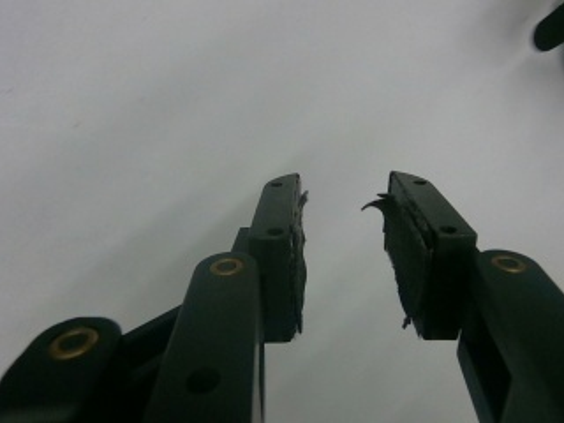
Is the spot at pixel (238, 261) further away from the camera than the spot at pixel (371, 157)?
No
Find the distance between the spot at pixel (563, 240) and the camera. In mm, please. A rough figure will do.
190
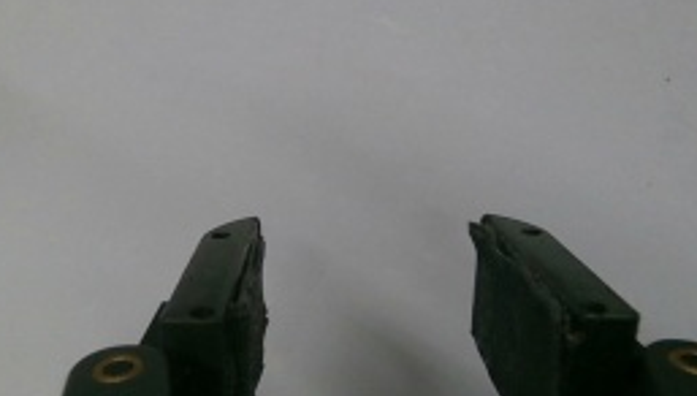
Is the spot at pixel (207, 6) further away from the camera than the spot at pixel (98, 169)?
Yes
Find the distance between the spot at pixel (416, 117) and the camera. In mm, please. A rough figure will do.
155
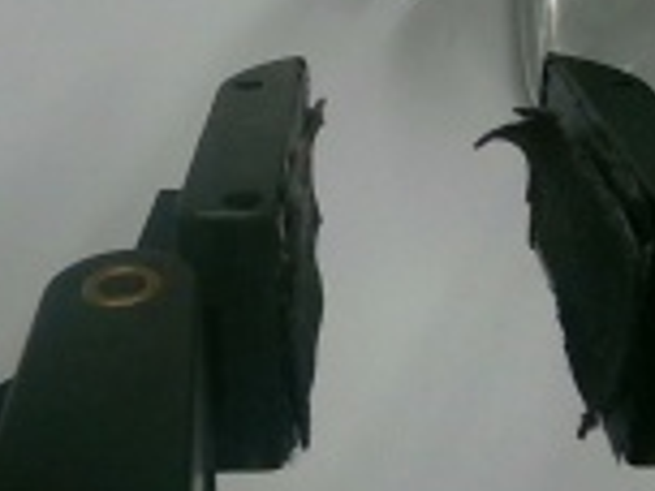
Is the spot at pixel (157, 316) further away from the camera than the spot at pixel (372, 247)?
No
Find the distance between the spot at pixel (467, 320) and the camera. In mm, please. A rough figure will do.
209
